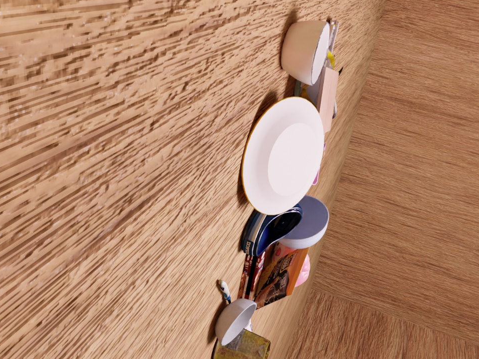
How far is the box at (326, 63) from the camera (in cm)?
102.8
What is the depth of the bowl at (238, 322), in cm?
94.9
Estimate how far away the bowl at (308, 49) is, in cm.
85.0
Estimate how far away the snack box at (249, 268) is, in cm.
107.1
